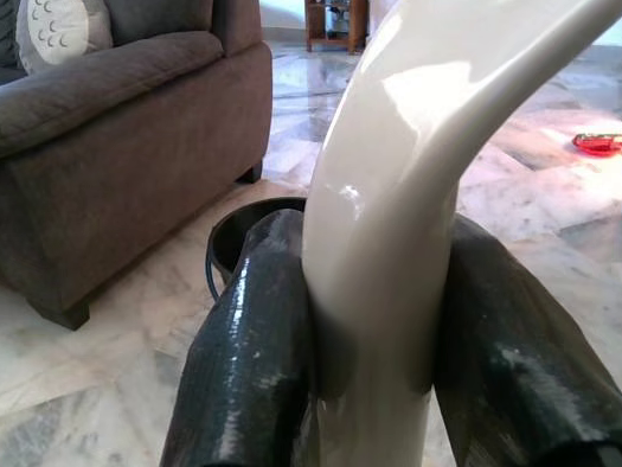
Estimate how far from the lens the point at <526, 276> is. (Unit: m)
About 0.070 m.

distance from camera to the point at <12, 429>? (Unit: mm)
Estimated at 850 mm.

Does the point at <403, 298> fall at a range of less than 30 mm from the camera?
no

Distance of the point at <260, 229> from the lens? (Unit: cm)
Roughly 8.5 cm.

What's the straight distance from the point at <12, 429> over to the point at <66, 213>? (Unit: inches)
I'd say 15.7 in.

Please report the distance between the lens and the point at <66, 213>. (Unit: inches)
Maybe 34.5 in.

